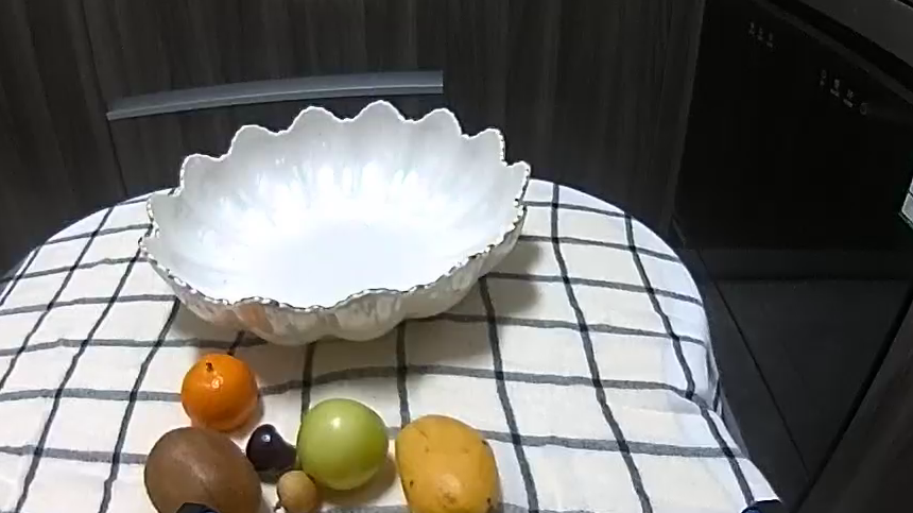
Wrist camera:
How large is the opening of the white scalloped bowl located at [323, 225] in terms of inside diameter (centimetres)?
27.2

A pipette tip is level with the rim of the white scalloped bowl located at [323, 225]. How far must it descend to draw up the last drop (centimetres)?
6.3

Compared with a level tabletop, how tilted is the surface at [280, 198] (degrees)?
38

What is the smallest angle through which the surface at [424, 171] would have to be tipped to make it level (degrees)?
46

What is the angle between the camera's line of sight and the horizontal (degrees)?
34

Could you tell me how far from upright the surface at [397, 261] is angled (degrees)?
88

